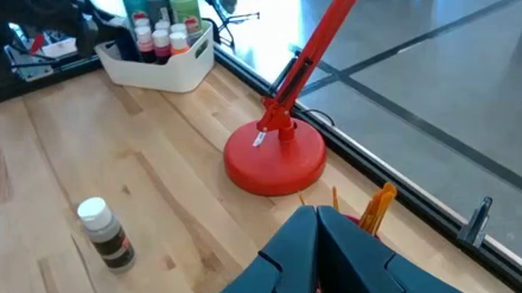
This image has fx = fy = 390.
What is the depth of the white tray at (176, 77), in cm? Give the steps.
True span ≈ 19.6 cm
Edge pixels: (109, 75), (212, 52)
Apparent span = √((212 - 109)² + (75 - 52)²) = 106 px
Distance = focal length · true span / apparent span = 390 · 19.6 / 106 = 72.1 cm
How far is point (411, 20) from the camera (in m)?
2.81
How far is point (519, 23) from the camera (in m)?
2.71
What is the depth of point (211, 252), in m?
0.46
